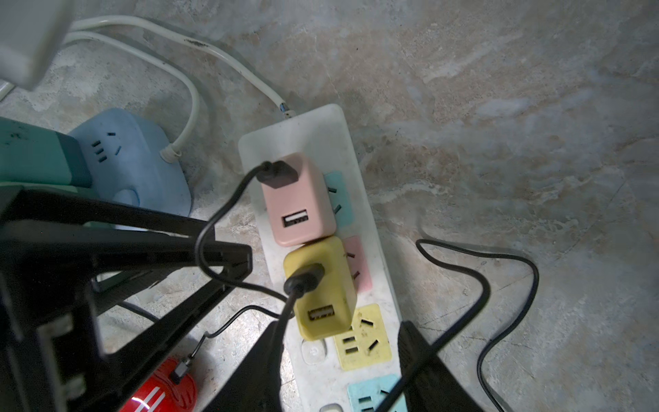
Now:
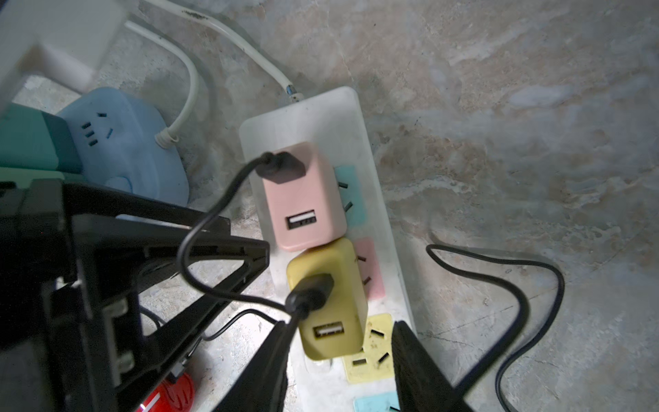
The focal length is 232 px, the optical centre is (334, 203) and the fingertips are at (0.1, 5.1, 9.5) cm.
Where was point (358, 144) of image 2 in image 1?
[344, 153]
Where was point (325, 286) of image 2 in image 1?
[317, 272]
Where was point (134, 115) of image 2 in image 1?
[140, 133]
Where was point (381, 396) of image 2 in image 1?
[372, 381]
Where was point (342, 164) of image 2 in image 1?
[331, 171]
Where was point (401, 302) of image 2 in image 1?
[387, 293]
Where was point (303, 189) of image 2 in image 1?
[296, 192]
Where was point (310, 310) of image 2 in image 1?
[305, 290]
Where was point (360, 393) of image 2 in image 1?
[353, 380]
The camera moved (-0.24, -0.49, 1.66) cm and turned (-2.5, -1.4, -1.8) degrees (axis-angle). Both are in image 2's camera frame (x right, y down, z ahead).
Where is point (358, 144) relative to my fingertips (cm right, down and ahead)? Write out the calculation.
Same point in image 1: (344, 153)
Lens distortion: small
With the camera's turn undone = (344, 153) rotated by (2.5, 1.4, 1.8) degrees = (352, 143)
Shift in x = 352 - 358 = -6 px, too small to triangulate
Estimated depth ≈ 13.9 cm
Right of the camera ≈ 1.4 cm
Down from the camera ≈ -3.3 cm
Offset = (right, down, depth) - fingertips = (1.4, -3.3, 13.9) - (0.1, 5.1, 9.5) = (1.3, -8.4, 4.4) cm
Between the fingers? no
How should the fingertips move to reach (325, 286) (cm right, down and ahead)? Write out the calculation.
Same point in image 1: (317, 272)
Lens distortion: small
With the camera's turn undone = (317, 272) rotated by (2.5, 1.4, 1.8) degrees = (321, 261)
Shift in y = 261 - 286 = -25 px
Pixels from centre = 261 - 203 = 58 px
Depth = (focal length × move down - pixels from centre × move ahead) / shift = (232 × (-0.49) - 58 × 1.66) / (-25) = (-113.68 - 96.28) / (-25) = -209.96 / (-25) = 8.4 cm
Right of the camera ≈ -0.3 cm
Down from the camera ≈ 2.8 cm
Offset = (right, down, depth) - fingertips = (-0.3, 2.8, 8.4) - (0.1, 5.1, 9.5) = (-0.4, -2.3, -1.1) cm
Between the fingers? no
